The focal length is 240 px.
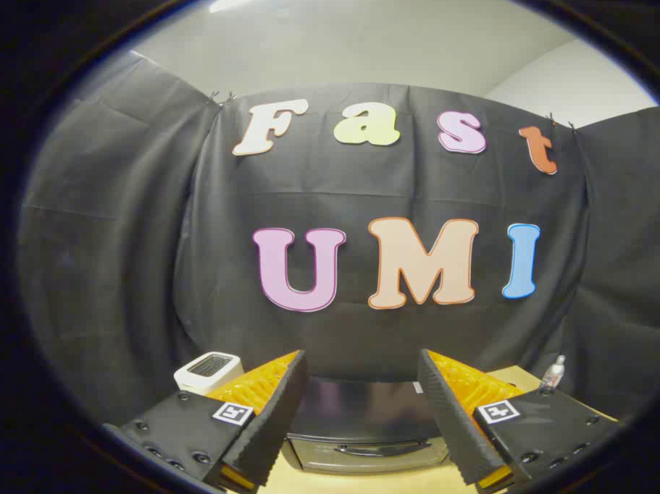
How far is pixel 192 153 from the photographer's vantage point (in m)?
0.776

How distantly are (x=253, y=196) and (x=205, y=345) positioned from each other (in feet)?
2.240

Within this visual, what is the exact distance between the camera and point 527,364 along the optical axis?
1.983 feet

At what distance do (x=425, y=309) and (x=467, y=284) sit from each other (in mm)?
165

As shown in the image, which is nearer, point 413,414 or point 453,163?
point 413,414

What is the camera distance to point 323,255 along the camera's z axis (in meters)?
0.716

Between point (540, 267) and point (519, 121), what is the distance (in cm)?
71.9

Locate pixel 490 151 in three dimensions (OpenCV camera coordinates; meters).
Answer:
(0.555, -0.413, 0.644)

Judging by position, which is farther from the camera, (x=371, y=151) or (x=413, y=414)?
(x=371, y=151)

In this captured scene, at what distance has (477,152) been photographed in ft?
2.139

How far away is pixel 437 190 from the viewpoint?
67.1cm

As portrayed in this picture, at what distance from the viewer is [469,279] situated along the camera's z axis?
0.650 meters

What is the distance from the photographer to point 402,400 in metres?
0.507

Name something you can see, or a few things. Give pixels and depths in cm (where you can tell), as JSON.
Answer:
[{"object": "horizontal handle", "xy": [382, 449]}, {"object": "toaster oven", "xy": [364, 423], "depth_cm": 41.5}, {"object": "small clear bottle", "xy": [553, 372]}, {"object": "dark grille", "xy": [209, 369], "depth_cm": 51.3}, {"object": "pale wooden table", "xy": [364, 490]}]

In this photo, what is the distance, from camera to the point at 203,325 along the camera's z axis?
78.2 cm

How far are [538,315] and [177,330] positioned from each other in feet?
4.823

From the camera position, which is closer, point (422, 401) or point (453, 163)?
point (422, 401)

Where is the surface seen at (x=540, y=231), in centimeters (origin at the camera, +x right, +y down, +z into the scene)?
(75.1, -8.3, 60.9)
